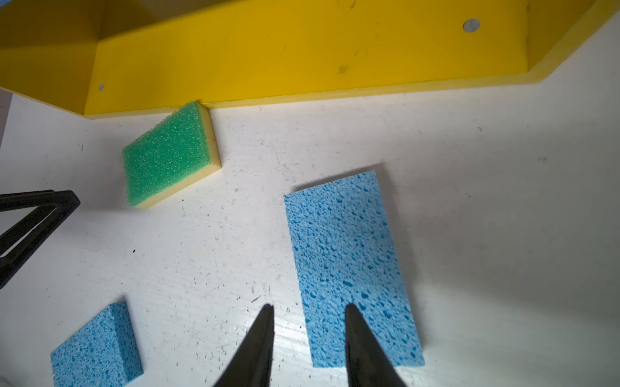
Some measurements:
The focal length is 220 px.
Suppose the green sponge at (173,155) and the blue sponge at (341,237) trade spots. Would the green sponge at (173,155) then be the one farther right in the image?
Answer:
Yes.
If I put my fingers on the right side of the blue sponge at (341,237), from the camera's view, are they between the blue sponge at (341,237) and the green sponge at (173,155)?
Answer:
No.
